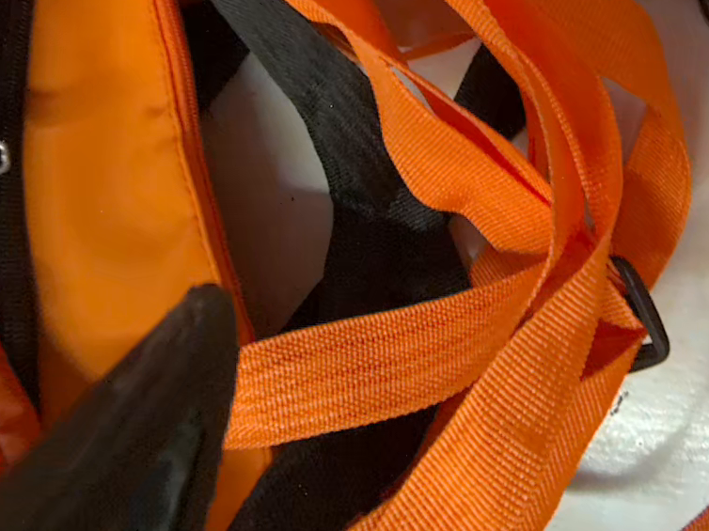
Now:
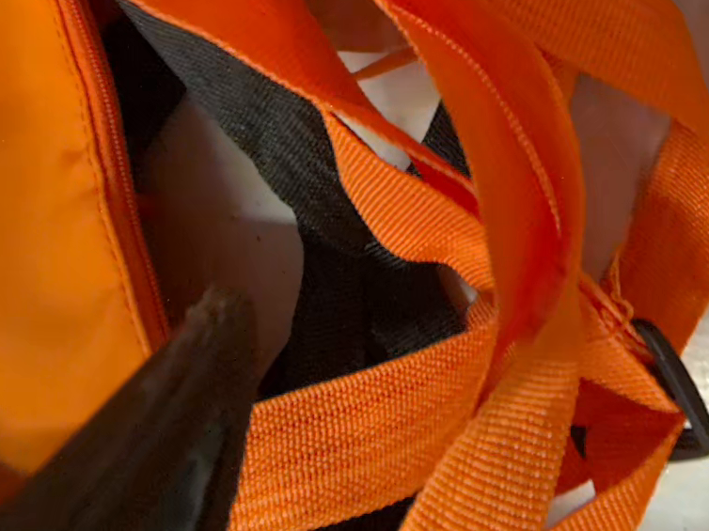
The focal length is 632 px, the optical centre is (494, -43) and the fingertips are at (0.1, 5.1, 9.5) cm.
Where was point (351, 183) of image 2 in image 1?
[392, 142]
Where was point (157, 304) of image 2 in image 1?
[221, 235]
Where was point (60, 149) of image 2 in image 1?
[144, 105]
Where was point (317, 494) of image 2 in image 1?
[359, 400]
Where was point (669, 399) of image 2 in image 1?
[635, 319]
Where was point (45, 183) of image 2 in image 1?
[129, 133]
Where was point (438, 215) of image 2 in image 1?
[463, 167]
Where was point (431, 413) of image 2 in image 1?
[460, 341]
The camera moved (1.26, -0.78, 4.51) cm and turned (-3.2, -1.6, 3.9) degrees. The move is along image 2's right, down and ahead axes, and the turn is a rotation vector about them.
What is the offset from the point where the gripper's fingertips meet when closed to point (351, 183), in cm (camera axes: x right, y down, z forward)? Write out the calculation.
Match in image 1: (392, 142)
Lens distortion: small
Without the rotation = (392, 142) rotated by (3.2, 1.6, -3.9) degrees = (423, 109)
Parallax in y = 109 - 183 = -74 px
Pixels from centre = 109 - (-43) = 152 px
Depth = (focal length × move down - pixels from centre × move ahead) / parallax = (632 × (-0.78) - 152 × 4.51) / (-74) = (-492.96 - 685.52) / (-74) = -1178.48 / (-74) = 15.9 cm
Right of the camera ≈ -3.6 cm
Down from the camera ≈ 5.3 cm
Offset = (right, down, depth) - fingertips = (-3.6, 5.3, 15.9) - (0.1, 5.1, 9.5) = (-3.7, 0.2, 6.4) cm
Would the fingertips close on that exact spot? no
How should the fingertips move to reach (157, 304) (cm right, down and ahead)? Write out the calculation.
Match in image 1: (221, 235)
Lens distortion: small
Without the rotation = (221, 235) rotated by (3.2, 1.6, -3.9) degrees = (265, 208)
Parallax in x = 265 - 157 = 108 px
Pixels from centre = 265 - 494 = -229 px
Depth = (focal length × move right - pixels from centre × move ahead) / parallax = (632 × 1.26 - (-229) × 4.51) / 108 = (796.32 - (-1032.79)) / 108 = 1829.11 / 108 = 16.9 cm
Right of the camera ≈ -9.0 cm
Down from the camera ≈ 8.7 cm
Offset = (right, down, depth) - fingertips = (-9.0, 8.7, 16.9) - (0.1, 5.1, 9.5) = (-9.1, 3.6, 7.4) cm
Would the fingertips close on that exact spot? no
